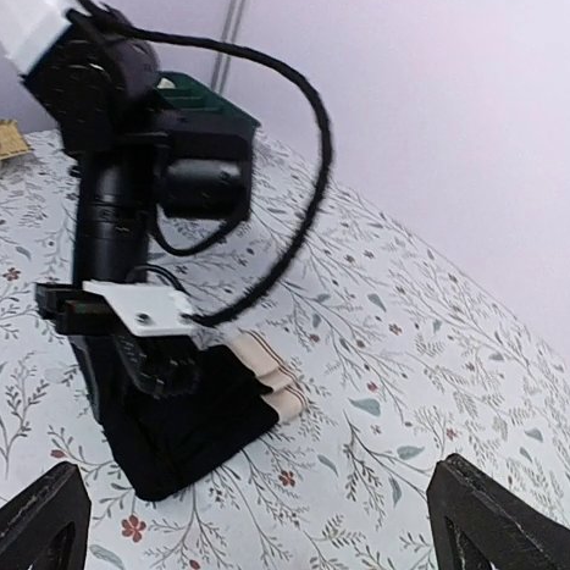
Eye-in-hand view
- the black fabric at (169, 442) depth along approach from the jaw tips: 0.142 m
- the black fabric at (169, 442) sideways distance from gripper: Left 0.062 m
